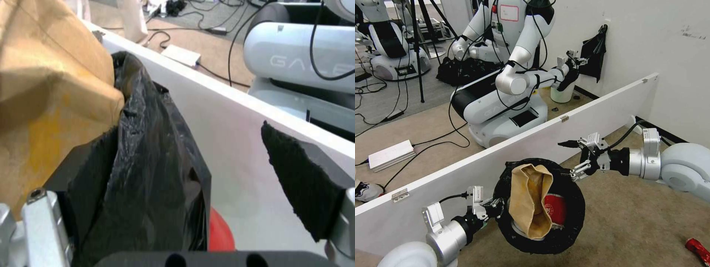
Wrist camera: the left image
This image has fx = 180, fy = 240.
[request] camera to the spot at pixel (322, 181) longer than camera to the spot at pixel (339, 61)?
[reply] no
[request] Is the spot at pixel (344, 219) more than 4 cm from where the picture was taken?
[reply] yes
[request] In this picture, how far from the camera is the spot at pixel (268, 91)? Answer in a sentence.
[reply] The spot at pixel (268, 91) is at a depth of 71.3 cm.
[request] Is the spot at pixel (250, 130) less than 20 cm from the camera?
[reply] no
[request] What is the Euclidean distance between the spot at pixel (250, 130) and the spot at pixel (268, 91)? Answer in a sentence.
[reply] Between the spot at pixel (250, 130) and the spot at pixel (268, 91), the distance is 43.2 cm.
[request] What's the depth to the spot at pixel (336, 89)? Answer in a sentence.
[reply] Relative to the camera, the spot at pixel (336, 89) sits at a depth of 57.9 cm.
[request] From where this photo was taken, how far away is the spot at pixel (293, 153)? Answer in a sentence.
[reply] In this image, the depth of the spot at pixel (293, 153) is roughly 9.9 cm.
